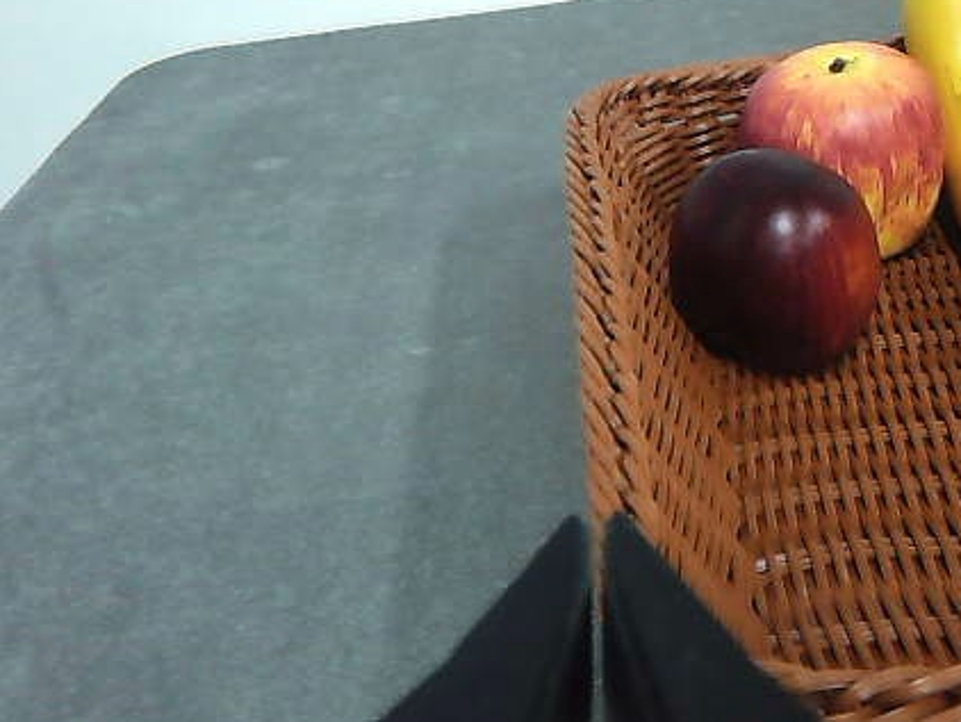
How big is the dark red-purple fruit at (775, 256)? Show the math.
True size ≈ 6.8 cm
Endpoints: (775, 149), (775, 372)
Size in the image = 372 − 149 = 223 px
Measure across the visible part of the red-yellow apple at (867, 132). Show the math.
True size ≈ 6.8 cm
Endpoints: (779, 64), (939, 188)
Size in the image = √((939 − 779)² + (188 − 64)²) = 202 px
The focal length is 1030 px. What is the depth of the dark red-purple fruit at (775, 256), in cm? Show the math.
Distance from the camera = focal length × true size / size in the image = 1030 × 6.8 / 223 = 31.4 cm
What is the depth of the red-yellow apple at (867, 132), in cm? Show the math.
Distance from the camera = focal length × true size / size in the image = 1030 × 6.8 / 202 = 34.7 cm
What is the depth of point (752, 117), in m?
0.36
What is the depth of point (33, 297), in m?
0.43
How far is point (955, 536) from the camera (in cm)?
26.2
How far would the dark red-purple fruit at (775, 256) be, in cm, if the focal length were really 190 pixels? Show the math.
Distance from the camera = focal length × true size / size in the image = 190 × 6.8 / 223 = 5.8 cm
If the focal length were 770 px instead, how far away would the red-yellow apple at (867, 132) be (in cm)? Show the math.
Distance from the camera = focal length × true size / size in the image = 770 × 6.8 / 202 = 25.9 cm
